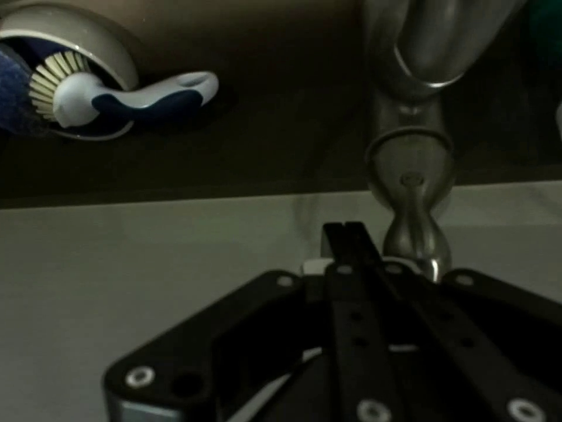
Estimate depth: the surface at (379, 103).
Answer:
Roughly 25.7cm.
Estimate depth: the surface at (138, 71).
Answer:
Roughly 40.4cm.
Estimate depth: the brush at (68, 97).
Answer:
Roughly 35.4cm.
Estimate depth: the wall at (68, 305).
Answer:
Roughly 38.2cm.
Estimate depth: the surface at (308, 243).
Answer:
Roughly 35.9cm.
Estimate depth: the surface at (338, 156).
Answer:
Roughly 38.0cm.
